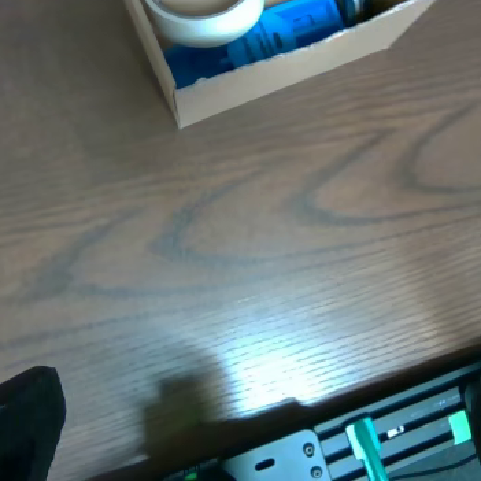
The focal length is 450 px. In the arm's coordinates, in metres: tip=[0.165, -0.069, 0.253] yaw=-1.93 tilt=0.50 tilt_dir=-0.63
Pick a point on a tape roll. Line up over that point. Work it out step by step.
Tape roll: at (210, 30)
Going straight down, the gripper lands at: (214, 287)
Offset right in the picture ≈ -0.007 m
Offset up in the picture ≈ 0.186 m
Picture right, in the arm's axes = (cos(yaw), sin(yaw)) = (cos(-1.93), sin(-1.93)) = (-0.352, -0.936)
Picture up, in the arm's axes = (-sin(yaw), cos(yaw)) = (0.936, -0.352)
Move = offset right * picture right + offset up * picture up = -0.007 * (-0.352, -0.936) + 0.186 * (0.936, -0.352) = (0.177, -0.059) m
Goal = tip + move = (0.165, -0.069) + (0.177, -0.059) = (0.342, -0.128) m
Distance to move = sqrt(0.177^2 + (-0.059)^2) = 0.187 m
Already lined up (within 0.02 m)? 0.187 >= 0.02, so no
